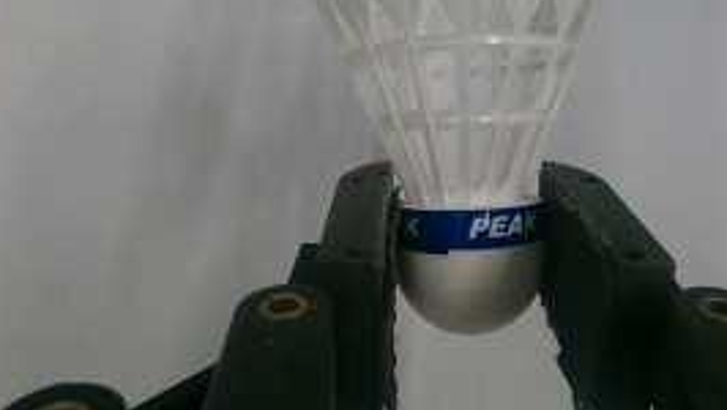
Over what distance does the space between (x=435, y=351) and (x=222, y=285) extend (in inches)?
2.24

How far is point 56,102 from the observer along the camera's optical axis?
164 millimetres

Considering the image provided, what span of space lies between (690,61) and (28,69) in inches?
7.50

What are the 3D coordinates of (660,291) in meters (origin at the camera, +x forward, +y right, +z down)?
(0.069, 0.036, 0.010)

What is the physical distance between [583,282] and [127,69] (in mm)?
137

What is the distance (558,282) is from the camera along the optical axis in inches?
3.47

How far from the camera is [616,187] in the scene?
0.164 metres

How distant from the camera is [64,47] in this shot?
167 mm

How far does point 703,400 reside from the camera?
2.30 inches

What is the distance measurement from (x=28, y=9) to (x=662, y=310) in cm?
17.5

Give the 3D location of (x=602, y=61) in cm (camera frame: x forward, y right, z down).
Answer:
(17.1, 7.2, -4.3)

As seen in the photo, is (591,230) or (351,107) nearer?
(591,230)

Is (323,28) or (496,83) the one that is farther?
(323,28)

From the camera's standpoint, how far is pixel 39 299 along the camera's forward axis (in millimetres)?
154

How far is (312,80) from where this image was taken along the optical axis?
167 mm

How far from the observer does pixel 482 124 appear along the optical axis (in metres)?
0.070

